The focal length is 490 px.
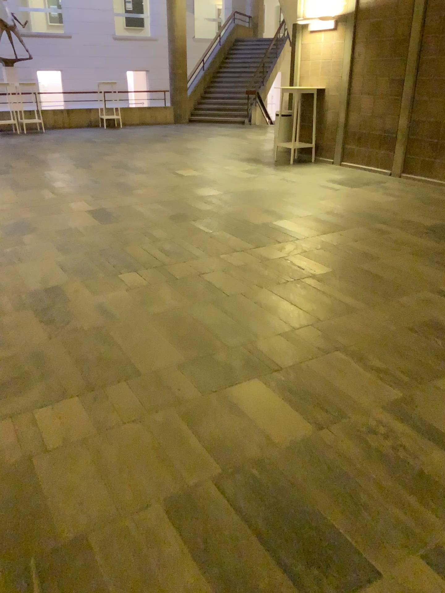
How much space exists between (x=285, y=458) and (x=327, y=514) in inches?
11.1

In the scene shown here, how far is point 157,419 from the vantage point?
2.11 meters

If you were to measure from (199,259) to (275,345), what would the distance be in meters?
1.44

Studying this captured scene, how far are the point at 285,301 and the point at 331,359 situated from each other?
0.72 m

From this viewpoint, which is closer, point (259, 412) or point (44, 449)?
point (44, 449)

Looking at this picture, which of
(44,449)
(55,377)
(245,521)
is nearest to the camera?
(245,521)

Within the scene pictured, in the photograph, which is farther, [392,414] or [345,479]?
[392,414]

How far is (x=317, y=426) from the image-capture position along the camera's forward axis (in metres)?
2.07

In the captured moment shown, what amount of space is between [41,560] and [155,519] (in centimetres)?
36

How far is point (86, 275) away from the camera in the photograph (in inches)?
142

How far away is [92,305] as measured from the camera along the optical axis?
3133 millimetres

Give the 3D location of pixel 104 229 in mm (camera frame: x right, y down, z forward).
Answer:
(-1114, -577, 4676)

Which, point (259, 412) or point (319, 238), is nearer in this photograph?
point (259, 412)

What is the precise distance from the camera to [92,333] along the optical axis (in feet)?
9.18

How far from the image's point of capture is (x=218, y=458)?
1.89m

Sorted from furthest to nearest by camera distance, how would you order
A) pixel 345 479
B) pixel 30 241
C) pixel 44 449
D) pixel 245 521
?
pixel 30 241 > pixel 44 449 > pixel 345 479 > pixel 245 521

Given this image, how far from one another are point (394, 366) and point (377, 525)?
1.04 metres

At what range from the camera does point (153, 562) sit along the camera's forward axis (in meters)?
1.49

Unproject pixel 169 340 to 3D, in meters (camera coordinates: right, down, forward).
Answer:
(-0.29, 0.28, 2.74)

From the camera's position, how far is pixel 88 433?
2.03 metres

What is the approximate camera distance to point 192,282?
3.49m

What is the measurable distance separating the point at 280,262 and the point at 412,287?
1003 millimetres

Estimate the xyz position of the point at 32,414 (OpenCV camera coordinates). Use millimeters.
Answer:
(-825, 544, 2146)
